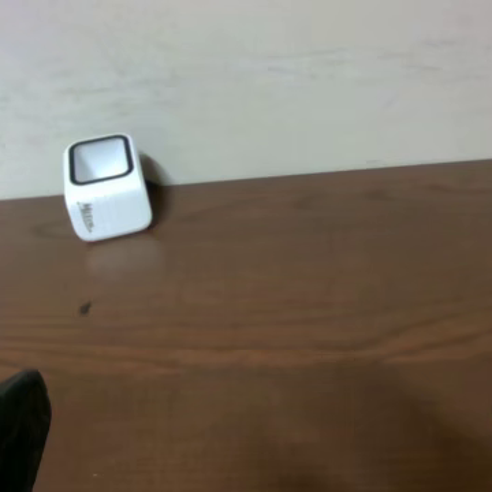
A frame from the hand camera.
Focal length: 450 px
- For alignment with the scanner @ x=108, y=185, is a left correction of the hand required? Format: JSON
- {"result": true}
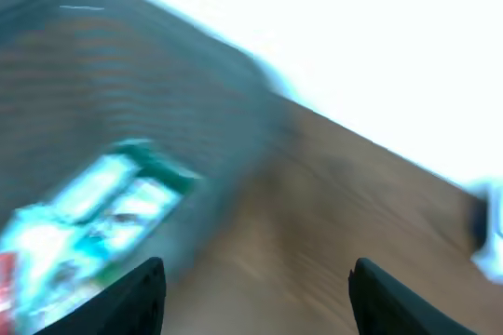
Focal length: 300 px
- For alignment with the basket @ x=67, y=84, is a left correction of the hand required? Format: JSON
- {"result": true}
